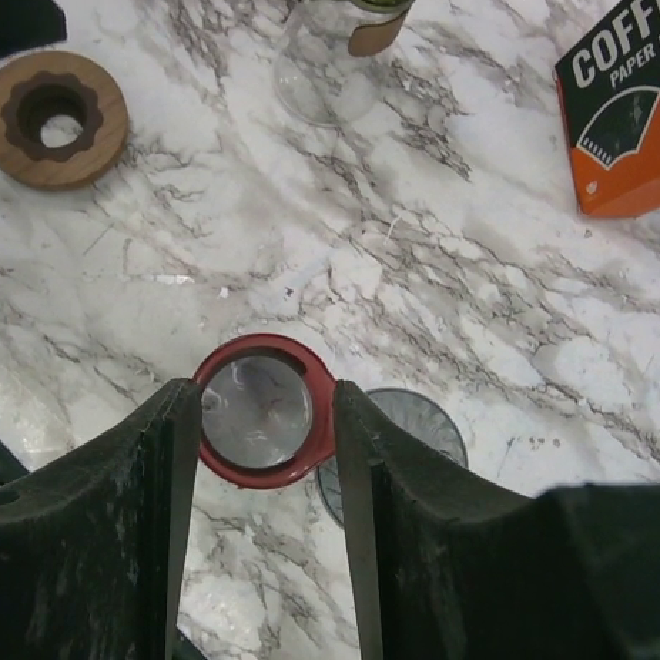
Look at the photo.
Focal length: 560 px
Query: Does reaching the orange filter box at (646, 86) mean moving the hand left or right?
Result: right
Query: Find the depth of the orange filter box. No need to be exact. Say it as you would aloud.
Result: thirty-seven centimetres
